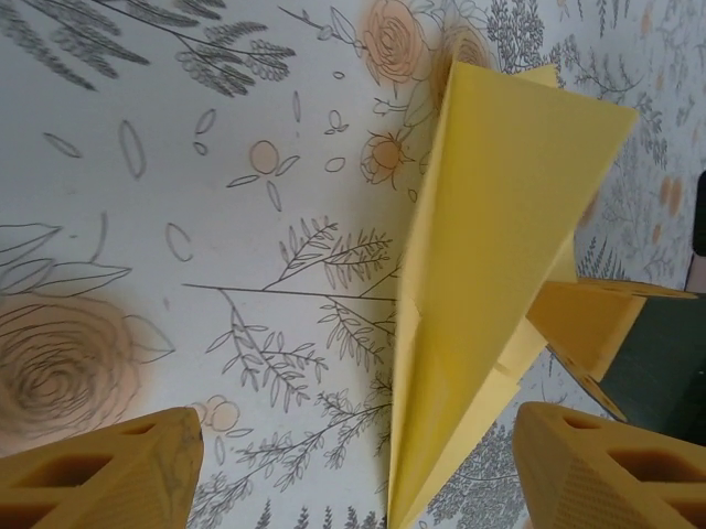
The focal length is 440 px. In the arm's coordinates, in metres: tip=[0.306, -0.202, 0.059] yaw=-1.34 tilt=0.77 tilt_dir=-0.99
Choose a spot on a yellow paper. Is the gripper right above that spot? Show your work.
Yellow paper: pixel (523, 153)
Where the gripper would land: (244, 357)
Gap right in the picture ≈ 0.076 m
Gap up in the picture ≈ 0.058 m
Picture right, in the arm's axes = (cos(yaw), sin(yaw)) = (cos(-1.34), sin(-1.34)) = (0.229, -0.973)
Picture up, in the arm's axes = (-sin(yaw), cos(yaw)) = (0.973, 0.229)
Move = gap right × picture right + gap up × picture up = 0.076 × (0.229, -0.973) + 0.058 × (0.973, 0.229) = (0.074, -0.061) m
New position = tip + move = (0.306, -0.202) + (0.074, -0.061) = (0.380, -0.263) m
Length of the move = √(0.074² + (-0.061)²) = 0.096 m
Lined up (within 0.02 m)? 0.096 ≥ 0.02, so no
